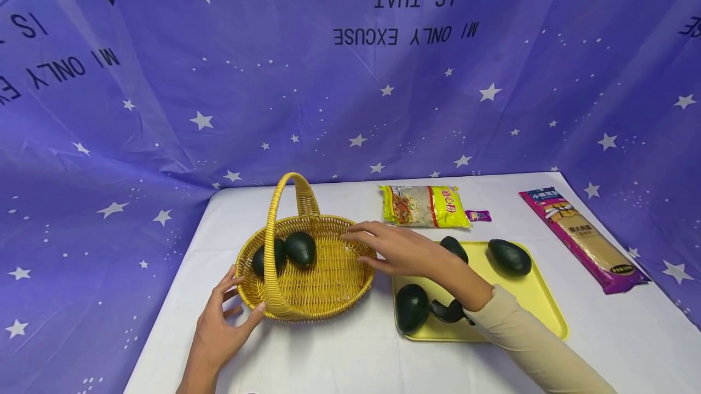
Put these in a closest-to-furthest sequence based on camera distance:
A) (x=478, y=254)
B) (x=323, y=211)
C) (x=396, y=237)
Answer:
(x=396, y=237)
(x=478, y=254)
(x=323, y=211)

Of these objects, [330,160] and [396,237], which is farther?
[330,160]

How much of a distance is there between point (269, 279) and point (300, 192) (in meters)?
0.23

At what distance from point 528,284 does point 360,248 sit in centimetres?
34.8

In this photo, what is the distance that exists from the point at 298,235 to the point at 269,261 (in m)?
0.25

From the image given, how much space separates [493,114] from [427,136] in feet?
0.52

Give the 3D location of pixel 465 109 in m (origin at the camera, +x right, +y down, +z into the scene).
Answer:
(0.269, -0.231, 0.610)

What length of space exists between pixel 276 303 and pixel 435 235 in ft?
1.41

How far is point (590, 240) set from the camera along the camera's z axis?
572 mm

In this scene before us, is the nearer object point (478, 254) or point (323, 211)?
point (478, 254)

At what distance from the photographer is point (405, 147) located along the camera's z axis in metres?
0.68

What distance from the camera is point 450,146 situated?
68.7 centimetres

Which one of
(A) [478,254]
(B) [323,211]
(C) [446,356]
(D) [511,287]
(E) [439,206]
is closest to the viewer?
(C) [446,356]

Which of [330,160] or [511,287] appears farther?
[330,160]

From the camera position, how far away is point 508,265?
51.2 centimetres

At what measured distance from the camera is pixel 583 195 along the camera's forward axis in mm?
681

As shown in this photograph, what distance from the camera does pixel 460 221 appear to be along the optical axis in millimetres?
612

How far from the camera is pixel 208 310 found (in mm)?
404

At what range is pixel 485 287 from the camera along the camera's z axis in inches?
14.46

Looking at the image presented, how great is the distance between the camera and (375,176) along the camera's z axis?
0.75 metres

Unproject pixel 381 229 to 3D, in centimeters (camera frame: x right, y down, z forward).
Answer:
(4.8, 5.8, 42.0)

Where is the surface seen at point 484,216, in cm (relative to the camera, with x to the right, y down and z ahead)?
(33.2, 5.4, 64.5)

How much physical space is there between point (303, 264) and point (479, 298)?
1.054 ft
